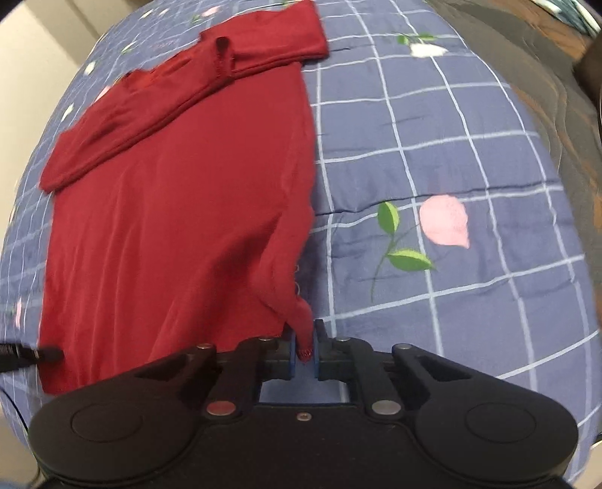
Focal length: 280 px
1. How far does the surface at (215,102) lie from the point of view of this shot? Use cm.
26.2 cm from the camera.
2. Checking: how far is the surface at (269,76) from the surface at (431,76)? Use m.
I'd say 0.178 m.
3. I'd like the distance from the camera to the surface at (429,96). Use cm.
22.6 cm, roughly.
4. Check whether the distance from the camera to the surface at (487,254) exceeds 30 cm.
No.
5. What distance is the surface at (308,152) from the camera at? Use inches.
Roughly 8.5 in.
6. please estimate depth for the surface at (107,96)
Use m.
Looks like 0.359 m.
